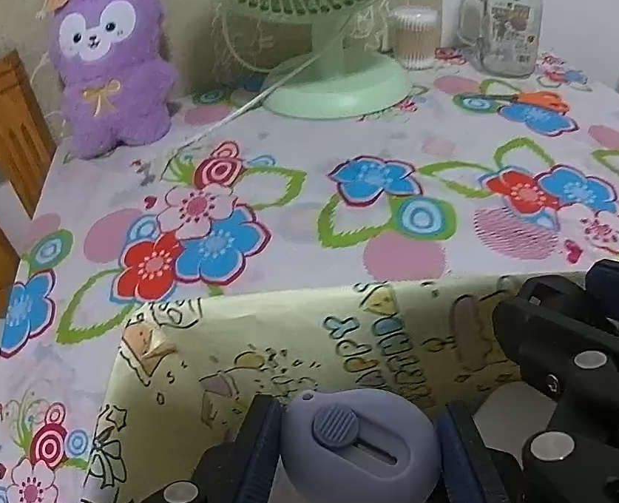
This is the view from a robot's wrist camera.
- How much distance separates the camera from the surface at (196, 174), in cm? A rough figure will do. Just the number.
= 41
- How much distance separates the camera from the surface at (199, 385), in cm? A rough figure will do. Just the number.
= 18
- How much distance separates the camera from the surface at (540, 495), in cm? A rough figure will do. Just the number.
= 5
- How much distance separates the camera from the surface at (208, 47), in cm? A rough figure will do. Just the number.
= 53
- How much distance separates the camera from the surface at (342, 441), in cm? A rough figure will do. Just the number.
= 11
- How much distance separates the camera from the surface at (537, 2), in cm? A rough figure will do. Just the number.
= 44
